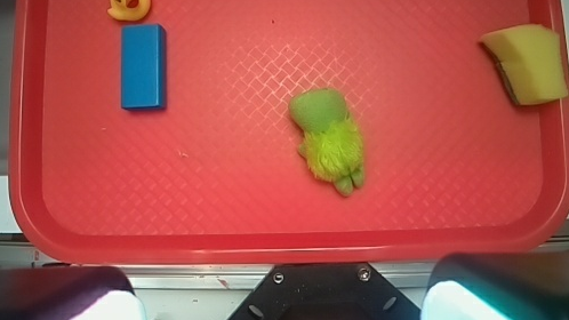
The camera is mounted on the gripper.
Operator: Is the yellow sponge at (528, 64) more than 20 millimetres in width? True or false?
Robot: True
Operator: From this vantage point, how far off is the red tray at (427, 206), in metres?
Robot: Somewhere near 0.270 metres.
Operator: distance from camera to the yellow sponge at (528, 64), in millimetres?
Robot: It's roughly 251 millimetres from the lens.
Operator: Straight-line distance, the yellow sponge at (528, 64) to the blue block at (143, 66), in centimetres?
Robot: Around 27.1 centimetres.
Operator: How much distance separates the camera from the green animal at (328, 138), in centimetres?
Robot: The green animal at (328, 138) sits about 25.3 centimetres away.
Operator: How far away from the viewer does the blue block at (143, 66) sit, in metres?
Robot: I'd say 0.270 metres.
